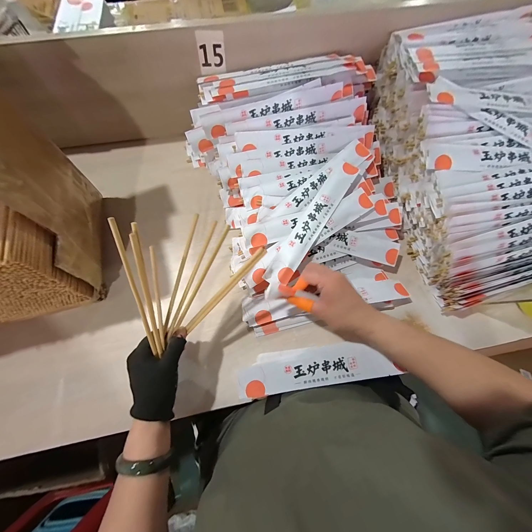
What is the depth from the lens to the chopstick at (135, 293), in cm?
30.2
